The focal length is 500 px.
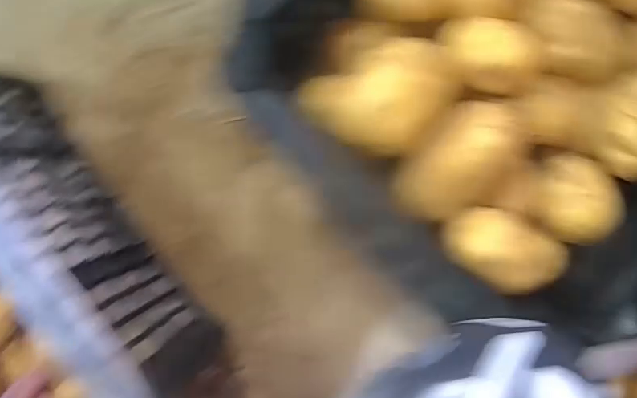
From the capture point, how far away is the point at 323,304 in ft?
2.03

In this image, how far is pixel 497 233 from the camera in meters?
0.33

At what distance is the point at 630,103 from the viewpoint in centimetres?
32.3

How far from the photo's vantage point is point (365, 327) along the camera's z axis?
0.61m
